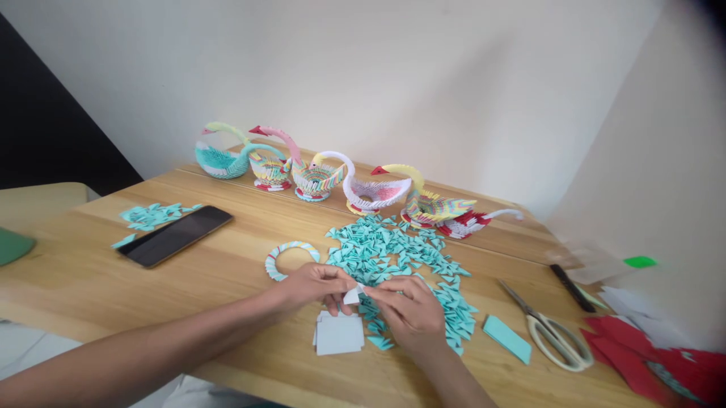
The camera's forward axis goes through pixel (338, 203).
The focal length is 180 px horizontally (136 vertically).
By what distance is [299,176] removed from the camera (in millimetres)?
439

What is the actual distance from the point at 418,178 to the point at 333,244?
0.27 m

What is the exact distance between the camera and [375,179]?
67.2 cm

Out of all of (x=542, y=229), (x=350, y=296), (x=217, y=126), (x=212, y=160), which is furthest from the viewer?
(x=542, y=229)

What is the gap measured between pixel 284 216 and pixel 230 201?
0.15 meters

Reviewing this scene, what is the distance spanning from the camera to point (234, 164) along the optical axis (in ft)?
1.47

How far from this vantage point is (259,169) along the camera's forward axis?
44.9 centimetres

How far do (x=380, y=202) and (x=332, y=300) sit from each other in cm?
27.5

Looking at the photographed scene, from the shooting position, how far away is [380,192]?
49.4cm

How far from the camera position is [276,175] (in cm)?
46.0

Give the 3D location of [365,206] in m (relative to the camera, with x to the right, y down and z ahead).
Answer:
(0.066, 0.009, 0.438)

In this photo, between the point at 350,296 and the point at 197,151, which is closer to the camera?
the point at 350,296

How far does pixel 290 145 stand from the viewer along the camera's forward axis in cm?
40.4

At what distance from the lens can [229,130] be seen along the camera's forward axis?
42.2 centimetres

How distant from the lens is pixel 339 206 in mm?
493

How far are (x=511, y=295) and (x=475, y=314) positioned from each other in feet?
0.39

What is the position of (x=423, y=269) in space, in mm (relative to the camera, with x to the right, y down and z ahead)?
(181, 188, 381)

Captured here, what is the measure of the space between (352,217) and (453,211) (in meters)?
0.25

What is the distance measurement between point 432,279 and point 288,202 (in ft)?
1.32

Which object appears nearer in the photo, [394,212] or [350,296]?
[350,296]

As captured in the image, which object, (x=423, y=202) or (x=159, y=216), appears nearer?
(x=159, y=216)

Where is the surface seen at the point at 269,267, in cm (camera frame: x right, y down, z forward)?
(-12.3, 15.1, 31.5)

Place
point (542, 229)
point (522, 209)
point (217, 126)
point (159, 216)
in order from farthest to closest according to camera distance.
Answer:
point (522, 209)
point (542, 229)
point (217, 126)
point (159, 216)
